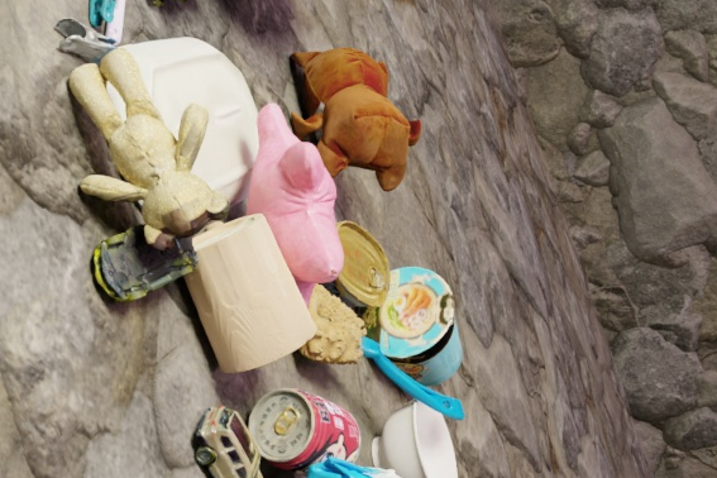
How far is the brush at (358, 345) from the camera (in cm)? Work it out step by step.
Edge pixels: (312, 292), (462, 419)
Actual span parallel to the image plane ≈ 19.2 cm
Span in the image = √((462 - 312)² + (419 - 292)²) = 197 px
Focal length ≈ 1160 px
Distance from the camera = focal length · actual span / span in the image = 1160 · 19.2 / 197 = 113.1 cm
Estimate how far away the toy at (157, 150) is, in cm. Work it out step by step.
Edge pixels: (71, 73), (226, 211)
Actual span parallel to the image plane ≈ 14.9 cm
Span in the image = √((226 - 71)² + (211 - 73)²) = 208 px
Distance from the camera = focal length · actual span / span in the image = 1160 · 14.9 / 208 = 83.1 cm
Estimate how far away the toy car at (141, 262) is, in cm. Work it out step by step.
Edge pixels: (93, 281), (191, 240)
Actual span parallel to the image plane ≈ 7.7 cm
Span in the image = √((191 - 93)² + (281 - 240)²) = 106 px
Distance from the camera = focal length · actual span / span in the image = 1160 · 7.7 / 106 = 84.3 cm
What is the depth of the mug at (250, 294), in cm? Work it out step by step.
Edge pixels: (211, 222), (275, 361)
Actual span parallel to the image plane ≈ 12.5 cm
Span in the image = √((275 - 211)² + (361 - 222)²) = 153 px
Distance from the camera = focal length · actual span / span in the image = 1160 · 12.5 / 153 = 94.8 cm
